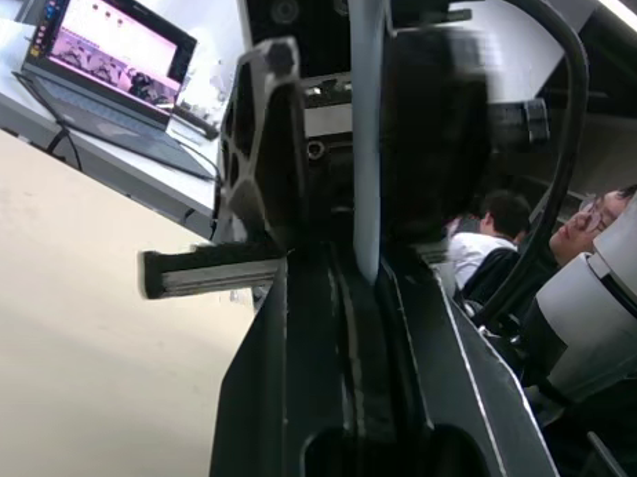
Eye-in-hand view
estimated depth of the surface at (x=466, y=185)	10 cm
camera depth of the surface at (x=14, y=388)	26 cm
camera range to the surface at (x=184, y=51)	134 cm
